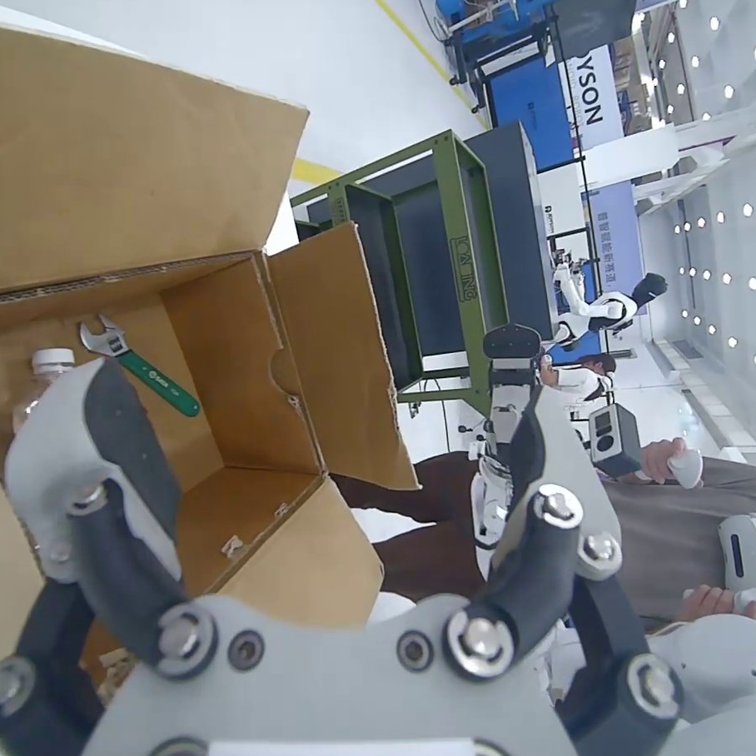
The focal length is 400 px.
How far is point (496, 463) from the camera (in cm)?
45.6
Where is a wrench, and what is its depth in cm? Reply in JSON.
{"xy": [150, 370], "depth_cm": 41.1}
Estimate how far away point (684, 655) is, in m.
0.426
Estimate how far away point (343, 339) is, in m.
0.345
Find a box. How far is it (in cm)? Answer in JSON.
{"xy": [23, 159], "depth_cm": 16.6}
